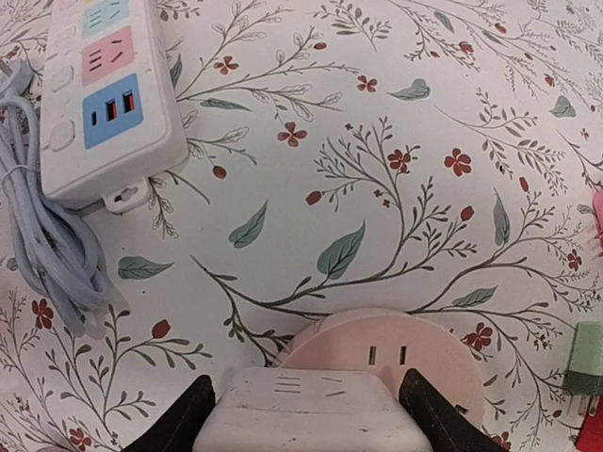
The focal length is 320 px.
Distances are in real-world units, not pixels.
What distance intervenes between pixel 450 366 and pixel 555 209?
0.421ft

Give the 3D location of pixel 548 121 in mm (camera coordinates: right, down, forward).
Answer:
(173, -72, 172)

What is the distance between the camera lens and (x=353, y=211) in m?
0.156

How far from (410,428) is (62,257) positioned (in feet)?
0.468

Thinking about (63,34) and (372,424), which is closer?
(372,424)

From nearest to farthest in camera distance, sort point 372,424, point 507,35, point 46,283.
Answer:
point 372,424 < point 46,283 < point 507,35

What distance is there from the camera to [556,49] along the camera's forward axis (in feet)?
0.617

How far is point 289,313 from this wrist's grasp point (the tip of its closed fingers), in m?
0.055

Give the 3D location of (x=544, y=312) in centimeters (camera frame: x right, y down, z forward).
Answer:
(14.2, 5.2, 14.8)

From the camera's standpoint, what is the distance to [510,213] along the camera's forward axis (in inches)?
6.23

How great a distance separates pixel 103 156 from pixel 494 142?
212mm

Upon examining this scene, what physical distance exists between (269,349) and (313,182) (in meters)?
0.084

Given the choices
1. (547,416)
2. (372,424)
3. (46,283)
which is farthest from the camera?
(547,416)

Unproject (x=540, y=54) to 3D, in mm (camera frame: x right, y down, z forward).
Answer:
(192, -138, 185)

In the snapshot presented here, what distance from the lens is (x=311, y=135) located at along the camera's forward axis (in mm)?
163

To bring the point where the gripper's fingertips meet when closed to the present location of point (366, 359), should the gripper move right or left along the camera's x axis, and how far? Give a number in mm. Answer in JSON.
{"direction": "right", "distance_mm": 23}

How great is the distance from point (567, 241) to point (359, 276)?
142mm

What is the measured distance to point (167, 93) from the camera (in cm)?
14.0

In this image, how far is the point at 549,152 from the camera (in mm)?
167

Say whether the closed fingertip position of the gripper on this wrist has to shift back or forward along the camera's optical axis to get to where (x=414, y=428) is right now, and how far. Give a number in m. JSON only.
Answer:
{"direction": "back", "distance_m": 0.030}

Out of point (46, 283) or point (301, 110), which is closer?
point (46, 283)

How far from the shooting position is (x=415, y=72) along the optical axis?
0.570 ft

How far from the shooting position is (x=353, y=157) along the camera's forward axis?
0.529 ft

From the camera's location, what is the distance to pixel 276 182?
0.158 m

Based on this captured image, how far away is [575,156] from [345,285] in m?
0.191

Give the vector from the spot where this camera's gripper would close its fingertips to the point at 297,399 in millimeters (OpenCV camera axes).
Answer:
(-3, -5, -14)
